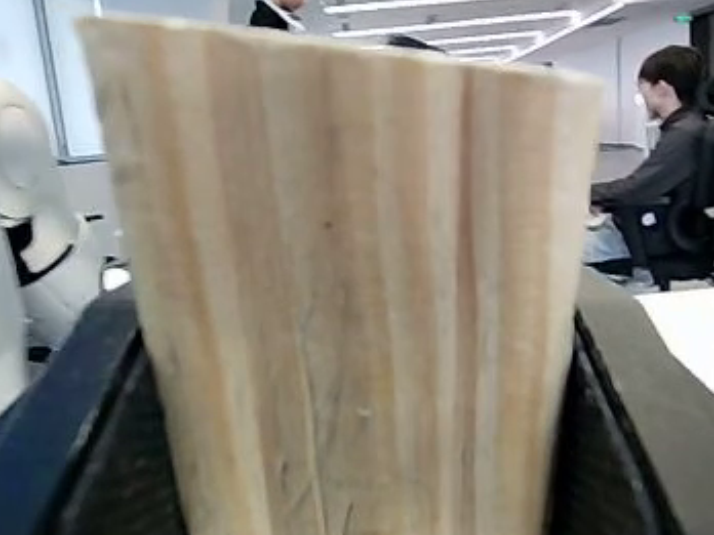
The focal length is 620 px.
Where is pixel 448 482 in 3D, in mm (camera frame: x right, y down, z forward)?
(10, 24, 71)

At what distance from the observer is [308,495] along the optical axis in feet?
0.23

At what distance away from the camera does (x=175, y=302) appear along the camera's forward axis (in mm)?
64

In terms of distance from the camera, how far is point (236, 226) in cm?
6.0

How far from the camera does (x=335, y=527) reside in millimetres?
74

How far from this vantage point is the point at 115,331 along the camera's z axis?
0.231 feet

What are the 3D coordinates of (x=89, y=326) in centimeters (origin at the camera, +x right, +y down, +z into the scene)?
(-3.1, 0.7, 7.2)

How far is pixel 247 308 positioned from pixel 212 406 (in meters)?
0.01

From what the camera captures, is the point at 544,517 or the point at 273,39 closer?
the point at 273,39

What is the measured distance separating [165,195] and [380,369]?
28 mm

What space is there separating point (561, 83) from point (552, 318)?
24 millimetres

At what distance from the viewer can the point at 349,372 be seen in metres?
0.07

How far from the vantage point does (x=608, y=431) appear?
2.36 inches

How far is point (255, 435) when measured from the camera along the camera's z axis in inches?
2.70

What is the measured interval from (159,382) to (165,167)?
0.02 meters

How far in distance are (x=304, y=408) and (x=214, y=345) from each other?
12mm

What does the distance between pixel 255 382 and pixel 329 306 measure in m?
0.01

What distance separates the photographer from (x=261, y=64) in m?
0.06

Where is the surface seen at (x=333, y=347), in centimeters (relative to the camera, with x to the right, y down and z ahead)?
(-0.2, 0.8, 6.4)
